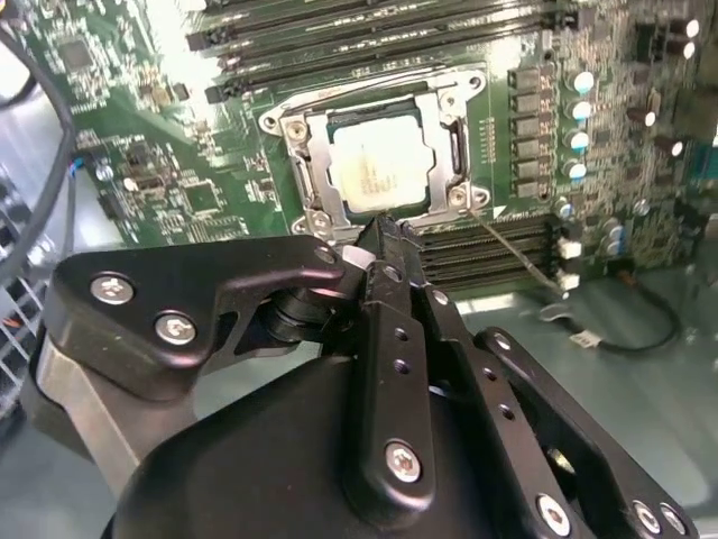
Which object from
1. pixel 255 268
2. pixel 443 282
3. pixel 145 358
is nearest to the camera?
pixel 145 358

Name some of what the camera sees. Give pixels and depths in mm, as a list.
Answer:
- thin silver cpu cover [315,168]: 211 mm
- thin metal lever rod [516,250]: 239 mm

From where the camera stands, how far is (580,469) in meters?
0.09

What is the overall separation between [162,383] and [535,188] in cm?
19.8

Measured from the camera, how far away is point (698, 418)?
0.18m

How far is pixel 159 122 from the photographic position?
206 mm

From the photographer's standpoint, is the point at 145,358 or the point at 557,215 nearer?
the point at 145,358

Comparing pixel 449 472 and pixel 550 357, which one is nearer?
pixel 449 472

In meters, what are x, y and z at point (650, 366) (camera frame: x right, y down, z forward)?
(0.133, 0.045, 0.200)

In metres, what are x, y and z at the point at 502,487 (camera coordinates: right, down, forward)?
(0.022, 0.034, 0.068)

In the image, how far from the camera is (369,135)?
0.658ft

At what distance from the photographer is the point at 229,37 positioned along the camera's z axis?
0.600ft

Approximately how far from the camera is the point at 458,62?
0.19 m

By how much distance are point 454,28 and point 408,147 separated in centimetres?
5.2

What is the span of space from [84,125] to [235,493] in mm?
211

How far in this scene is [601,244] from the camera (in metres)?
0.24

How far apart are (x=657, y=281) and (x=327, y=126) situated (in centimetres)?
19.5

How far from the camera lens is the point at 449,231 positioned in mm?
236
